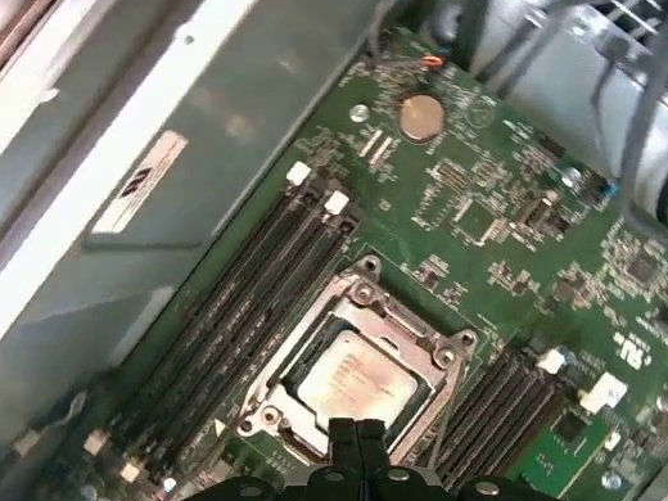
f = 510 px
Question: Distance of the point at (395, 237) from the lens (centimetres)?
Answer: 23.4 cm

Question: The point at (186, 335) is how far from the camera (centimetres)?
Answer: 23.0 cm

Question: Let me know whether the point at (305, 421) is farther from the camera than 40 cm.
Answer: no

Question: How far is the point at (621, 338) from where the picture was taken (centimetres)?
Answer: 23.5 cm

